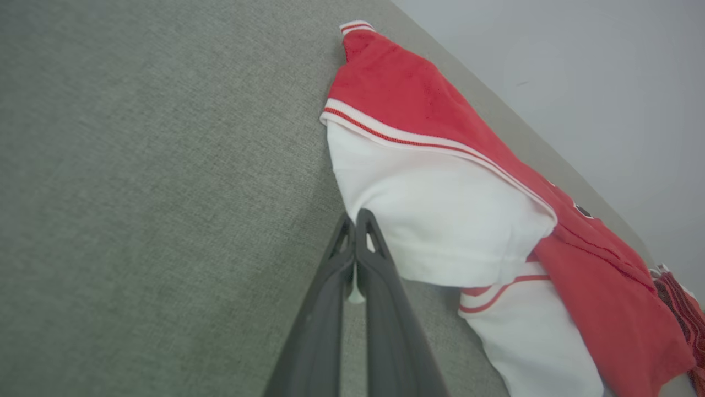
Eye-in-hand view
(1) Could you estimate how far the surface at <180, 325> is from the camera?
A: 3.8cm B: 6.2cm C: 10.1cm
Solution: C
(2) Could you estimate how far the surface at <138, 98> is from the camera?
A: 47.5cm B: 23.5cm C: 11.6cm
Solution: C
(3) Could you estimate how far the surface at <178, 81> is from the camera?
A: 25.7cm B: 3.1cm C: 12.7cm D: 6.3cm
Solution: C
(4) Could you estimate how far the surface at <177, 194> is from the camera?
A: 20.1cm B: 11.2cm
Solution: B
